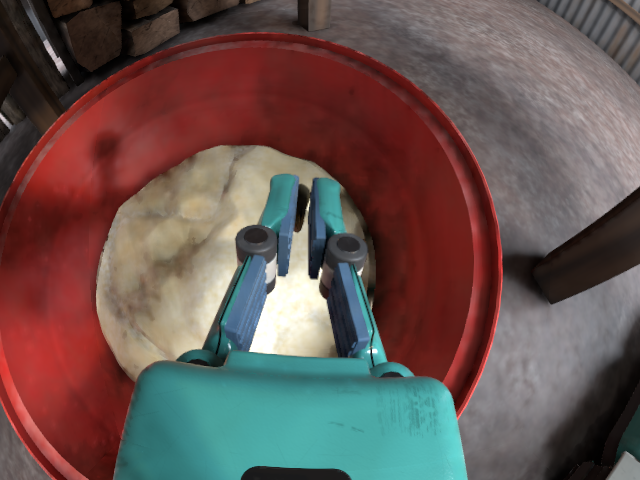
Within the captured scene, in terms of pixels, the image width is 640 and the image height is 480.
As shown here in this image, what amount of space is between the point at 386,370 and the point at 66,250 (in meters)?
0.361

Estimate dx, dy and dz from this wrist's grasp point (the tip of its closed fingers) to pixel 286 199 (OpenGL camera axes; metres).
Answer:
(-0.006, 0.004, 0.015)

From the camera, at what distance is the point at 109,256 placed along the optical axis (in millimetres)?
289

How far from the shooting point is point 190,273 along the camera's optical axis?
265 mm

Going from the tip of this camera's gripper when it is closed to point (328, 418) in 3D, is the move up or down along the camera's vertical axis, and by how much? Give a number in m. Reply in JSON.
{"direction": "down", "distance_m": 0.045}

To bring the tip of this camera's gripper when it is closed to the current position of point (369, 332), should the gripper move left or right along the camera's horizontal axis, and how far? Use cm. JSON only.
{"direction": "right", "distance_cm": 2.2}

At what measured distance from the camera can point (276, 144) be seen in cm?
37.2

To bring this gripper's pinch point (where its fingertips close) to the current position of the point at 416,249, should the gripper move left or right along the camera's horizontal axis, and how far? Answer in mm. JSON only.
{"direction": "right", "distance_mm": 93}

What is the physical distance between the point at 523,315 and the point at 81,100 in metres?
0.627

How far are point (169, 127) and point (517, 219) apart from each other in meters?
0.527

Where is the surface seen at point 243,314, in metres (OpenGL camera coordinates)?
(-0.022, -0.021, -0.079)

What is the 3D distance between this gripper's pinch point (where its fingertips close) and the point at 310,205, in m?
0.006

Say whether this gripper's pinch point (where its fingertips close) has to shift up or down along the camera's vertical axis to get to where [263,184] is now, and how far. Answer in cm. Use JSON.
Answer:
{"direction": "up", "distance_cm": 4.9}

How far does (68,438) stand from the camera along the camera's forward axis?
0.127 metres

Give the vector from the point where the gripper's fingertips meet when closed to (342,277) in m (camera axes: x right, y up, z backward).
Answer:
(0.015, -0.024, 0.042)

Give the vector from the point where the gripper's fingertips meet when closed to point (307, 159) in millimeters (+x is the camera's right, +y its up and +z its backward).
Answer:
(-8, 92, -234)

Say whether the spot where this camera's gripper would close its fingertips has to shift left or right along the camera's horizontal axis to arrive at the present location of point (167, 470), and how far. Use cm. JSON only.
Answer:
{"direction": "left", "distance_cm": 1.8}

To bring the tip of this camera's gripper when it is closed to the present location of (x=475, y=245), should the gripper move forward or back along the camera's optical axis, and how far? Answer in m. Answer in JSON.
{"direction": "forward", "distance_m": 0.044}

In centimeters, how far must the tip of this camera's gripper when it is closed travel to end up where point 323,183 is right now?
1.7

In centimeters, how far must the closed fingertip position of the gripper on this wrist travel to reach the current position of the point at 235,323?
7.1
